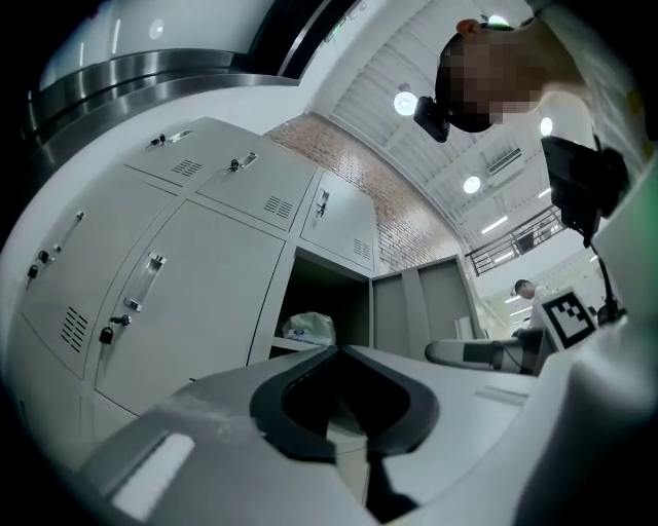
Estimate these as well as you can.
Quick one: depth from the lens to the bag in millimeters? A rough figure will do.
401
